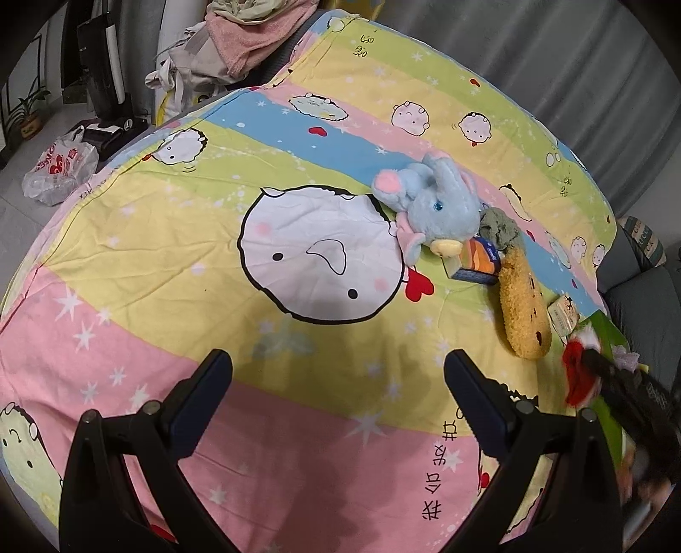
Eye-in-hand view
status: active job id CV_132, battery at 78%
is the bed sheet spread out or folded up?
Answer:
spread out over the bed
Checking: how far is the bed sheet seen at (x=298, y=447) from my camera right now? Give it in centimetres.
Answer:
12.6 cm
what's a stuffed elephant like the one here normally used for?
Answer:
it's a soft toy for playing with or cuddling.
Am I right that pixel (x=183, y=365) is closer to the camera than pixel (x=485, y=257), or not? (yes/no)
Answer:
Yes
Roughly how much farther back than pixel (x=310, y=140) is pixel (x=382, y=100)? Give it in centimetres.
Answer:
10.8 cm
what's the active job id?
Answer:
the active job id is CV_132.
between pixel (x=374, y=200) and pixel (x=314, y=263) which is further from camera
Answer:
Pixel (x=374, y=200)
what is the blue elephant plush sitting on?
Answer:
it's sitting on the bed, on top of the colorful cartoon sheet.
